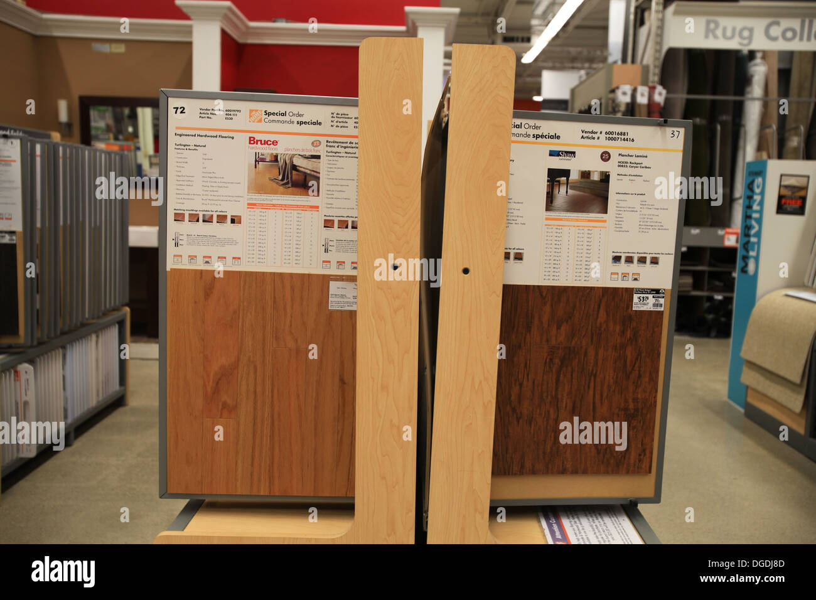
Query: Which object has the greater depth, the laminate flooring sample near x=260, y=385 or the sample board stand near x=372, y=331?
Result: The laminate flooring sample.
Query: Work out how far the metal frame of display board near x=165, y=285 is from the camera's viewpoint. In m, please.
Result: Approximately 1.43 m.
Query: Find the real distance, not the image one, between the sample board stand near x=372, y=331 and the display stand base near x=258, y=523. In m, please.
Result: Approximately 0.41 m.
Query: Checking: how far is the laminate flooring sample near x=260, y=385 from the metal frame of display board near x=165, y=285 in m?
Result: Approximately 0.22 m.
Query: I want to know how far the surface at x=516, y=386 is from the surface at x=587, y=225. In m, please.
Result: Approximately 0.29 m.
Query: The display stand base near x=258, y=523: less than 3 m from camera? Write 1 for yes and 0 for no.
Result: 1
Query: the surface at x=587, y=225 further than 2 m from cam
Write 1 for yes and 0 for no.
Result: 0
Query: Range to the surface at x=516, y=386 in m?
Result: Approximately 1.45 m.
